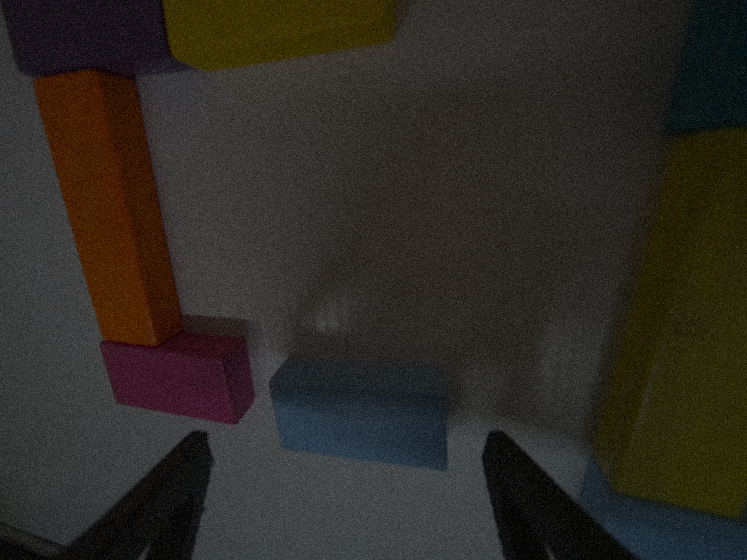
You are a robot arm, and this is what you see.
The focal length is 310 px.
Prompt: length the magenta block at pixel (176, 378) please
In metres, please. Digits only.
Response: 0.063

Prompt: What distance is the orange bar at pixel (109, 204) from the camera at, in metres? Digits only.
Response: 0.109

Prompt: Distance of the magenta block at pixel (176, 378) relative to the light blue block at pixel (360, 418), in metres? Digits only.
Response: 0.075

